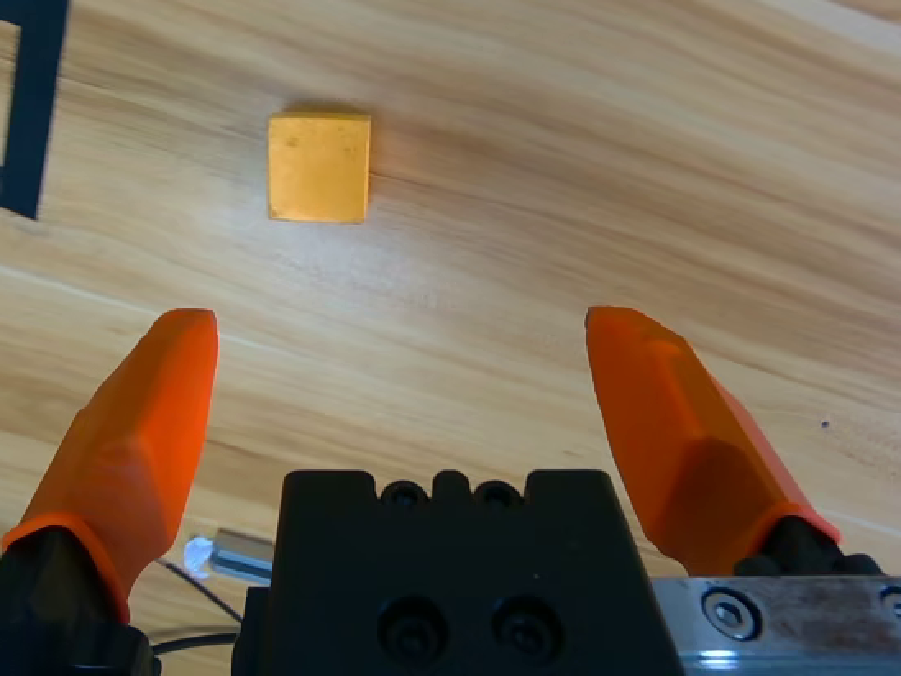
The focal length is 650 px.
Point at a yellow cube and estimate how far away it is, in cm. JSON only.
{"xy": [317, 150], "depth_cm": 24.6}
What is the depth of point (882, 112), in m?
0.272
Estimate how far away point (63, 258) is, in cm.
30.5
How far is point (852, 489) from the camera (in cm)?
33.4
